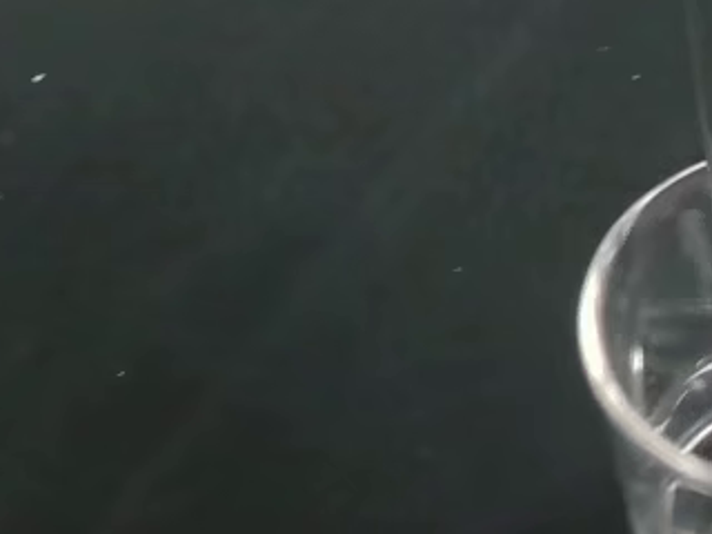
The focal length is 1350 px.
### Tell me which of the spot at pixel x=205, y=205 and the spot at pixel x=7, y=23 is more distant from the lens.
the spot at pixel x=7, y=23

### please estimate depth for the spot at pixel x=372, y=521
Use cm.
31.9 centimeters

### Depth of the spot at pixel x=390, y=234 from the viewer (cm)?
36.7 centimeters

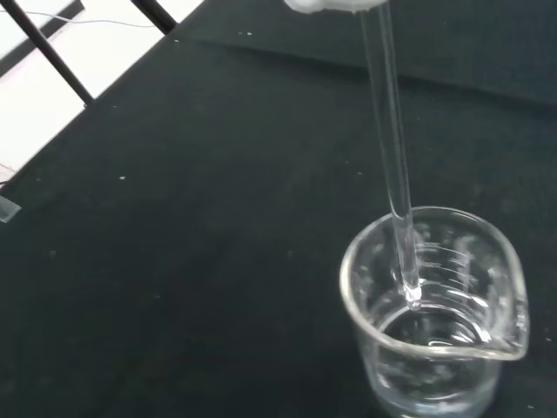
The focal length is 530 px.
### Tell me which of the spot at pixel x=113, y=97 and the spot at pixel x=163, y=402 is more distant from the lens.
the spot at pixel x=113, y=97

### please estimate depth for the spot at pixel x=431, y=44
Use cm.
44.3 centimeters

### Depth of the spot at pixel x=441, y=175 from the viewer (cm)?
35.7 centimeters

